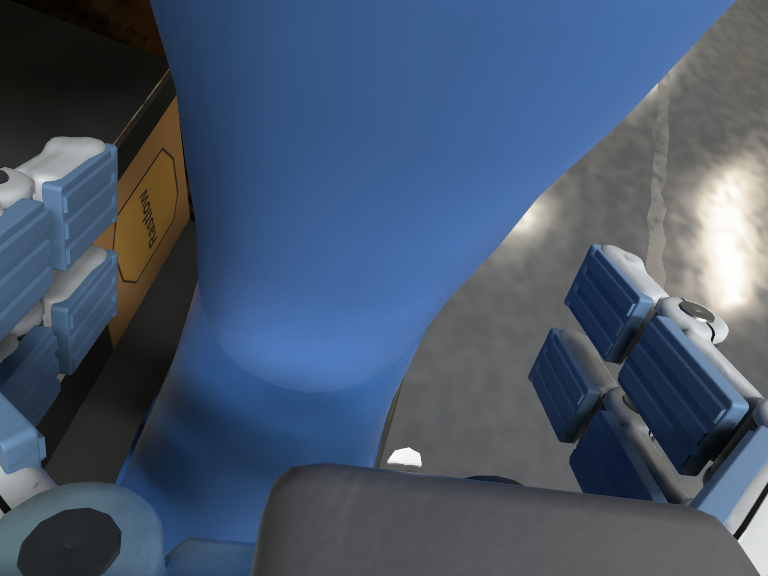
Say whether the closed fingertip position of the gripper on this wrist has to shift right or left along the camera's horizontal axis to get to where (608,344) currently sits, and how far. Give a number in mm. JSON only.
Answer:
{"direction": "right", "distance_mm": 62}

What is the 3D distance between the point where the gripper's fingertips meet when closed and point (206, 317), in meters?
0.05

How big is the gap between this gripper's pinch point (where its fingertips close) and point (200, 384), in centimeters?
6.3

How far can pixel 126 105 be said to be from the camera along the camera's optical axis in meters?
0.23

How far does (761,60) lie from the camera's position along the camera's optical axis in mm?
2104

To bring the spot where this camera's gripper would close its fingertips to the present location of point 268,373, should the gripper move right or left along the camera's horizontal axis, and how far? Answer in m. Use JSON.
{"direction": "left", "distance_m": 0.024}

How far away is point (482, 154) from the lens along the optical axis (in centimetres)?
7.4

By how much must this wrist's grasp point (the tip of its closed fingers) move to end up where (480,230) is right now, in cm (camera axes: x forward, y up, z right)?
(-4.4, 0.8, 2.7)

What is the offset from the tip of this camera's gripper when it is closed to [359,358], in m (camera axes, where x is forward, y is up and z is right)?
(0.001, -0.022, 0.002)

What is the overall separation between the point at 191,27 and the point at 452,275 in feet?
0.24

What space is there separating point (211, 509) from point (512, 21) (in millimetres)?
172

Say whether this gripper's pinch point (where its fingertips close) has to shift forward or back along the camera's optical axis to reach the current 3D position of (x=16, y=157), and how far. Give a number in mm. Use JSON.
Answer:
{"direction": "forward", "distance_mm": 53}

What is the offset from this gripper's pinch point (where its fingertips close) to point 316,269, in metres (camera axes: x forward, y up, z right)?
(-0.037, 0.001, -0.005)

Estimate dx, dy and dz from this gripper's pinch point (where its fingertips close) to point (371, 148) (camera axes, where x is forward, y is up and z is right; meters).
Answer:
(-0.074, 0.016, 0.007)

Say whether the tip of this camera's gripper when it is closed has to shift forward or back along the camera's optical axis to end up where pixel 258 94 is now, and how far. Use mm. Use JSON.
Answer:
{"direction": "back", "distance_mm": 76}

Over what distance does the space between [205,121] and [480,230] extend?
5.3cm

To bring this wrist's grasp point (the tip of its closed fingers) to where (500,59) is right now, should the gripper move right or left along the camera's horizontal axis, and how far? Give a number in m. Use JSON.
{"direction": "right", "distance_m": 0.021}

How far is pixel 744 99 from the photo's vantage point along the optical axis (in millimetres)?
1950

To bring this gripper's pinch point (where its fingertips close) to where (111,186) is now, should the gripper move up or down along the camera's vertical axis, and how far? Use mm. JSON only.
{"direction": "up", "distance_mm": 20}

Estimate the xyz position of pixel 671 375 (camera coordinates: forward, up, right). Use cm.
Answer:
(11.2, -1.8, 5.8)
